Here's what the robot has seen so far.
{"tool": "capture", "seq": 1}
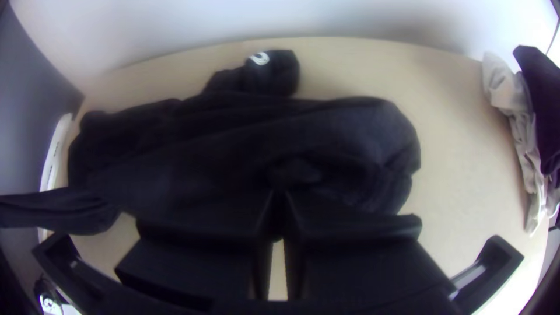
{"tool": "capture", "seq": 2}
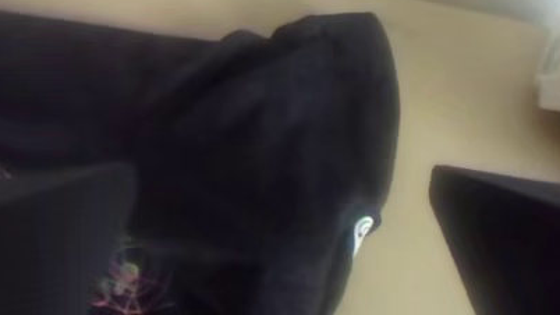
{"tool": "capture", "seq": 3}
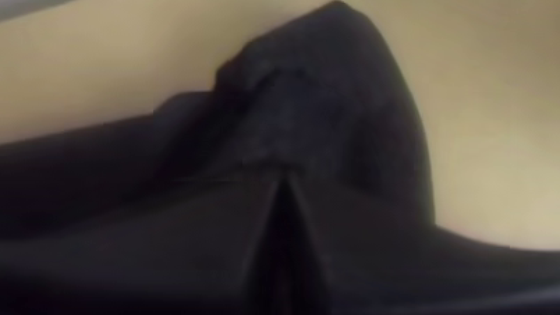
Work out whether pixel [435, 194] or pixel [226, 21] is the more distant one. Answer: pixel [226, 21]
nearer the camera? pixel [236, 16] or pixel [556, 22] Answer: pixel [556, 22]
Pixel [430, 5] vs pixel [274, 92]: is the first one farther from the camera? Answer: yes
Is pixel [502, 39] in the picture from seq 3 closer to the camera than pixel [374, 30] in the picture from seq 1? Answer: yes
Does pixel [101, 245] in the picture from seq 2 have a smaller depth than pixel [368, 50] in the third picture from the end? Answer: yes
